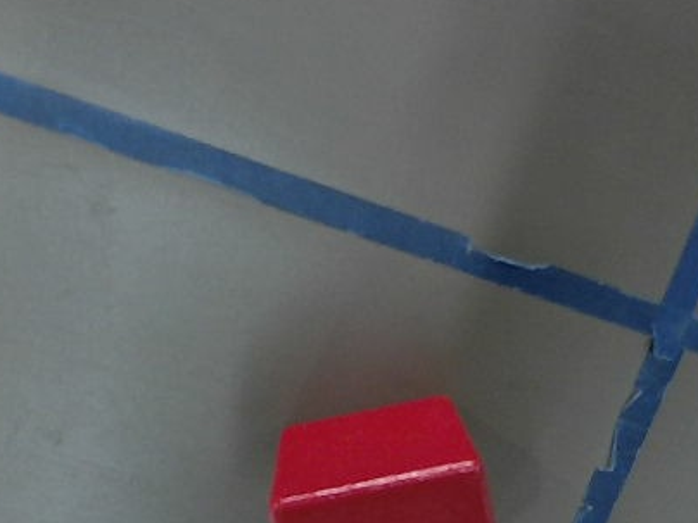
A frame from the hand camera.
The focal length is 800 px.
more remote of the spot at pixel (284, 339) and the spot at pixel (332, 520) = the spot at pixel (284, 339)
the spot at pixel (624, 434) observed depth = 22.5 centimetres
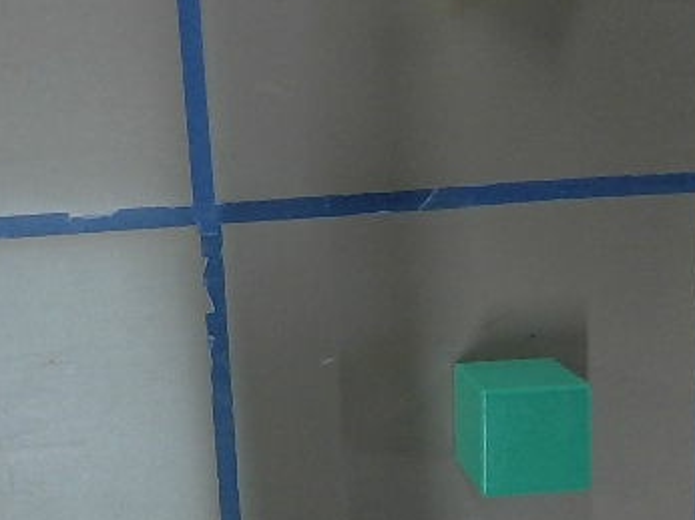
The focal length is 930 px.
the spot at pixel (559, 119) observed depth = 44.3 centimetres
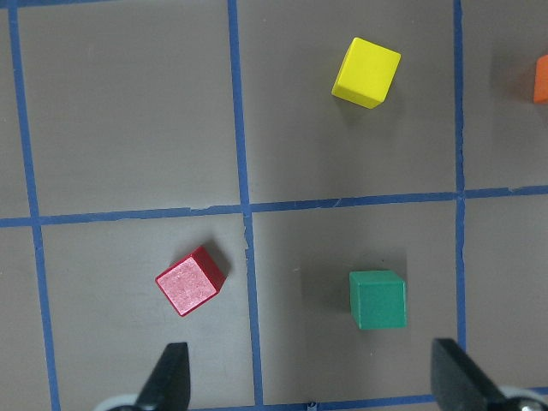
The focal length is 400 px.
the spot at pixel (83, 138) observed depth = 44.1 centimetres
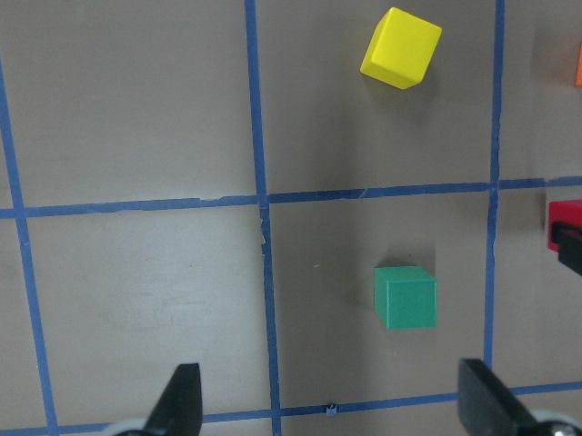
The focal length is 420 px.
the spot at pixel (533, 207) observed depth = 44.7 centimetres
